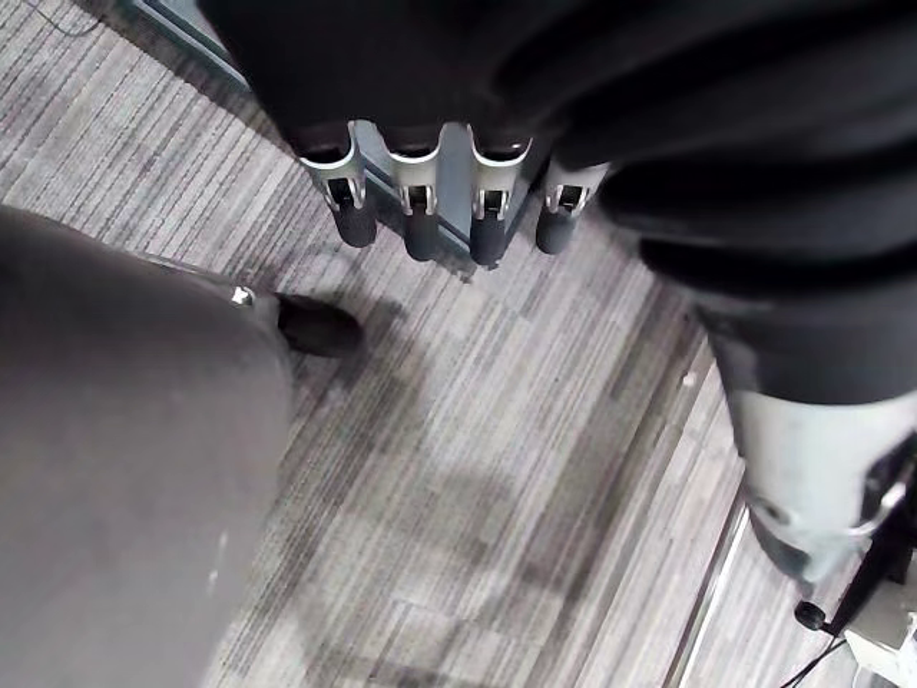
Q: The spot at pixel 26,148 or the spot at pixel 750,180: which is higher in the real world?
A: spot at pixel 750,180
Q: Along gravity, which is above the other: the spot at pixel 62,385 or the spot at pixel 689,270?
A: spot at pixel 689,270
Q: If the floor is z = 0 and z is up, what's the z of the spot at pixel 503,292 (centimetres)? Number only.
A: 0
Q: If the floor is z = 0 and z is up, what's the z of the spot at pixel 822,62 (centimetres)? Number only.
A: 57
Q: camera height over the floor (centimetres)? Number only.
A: 59
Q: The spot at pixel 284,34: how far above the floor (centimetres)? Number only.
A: 52
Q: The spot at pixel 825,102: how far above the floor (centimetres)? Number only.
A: 57
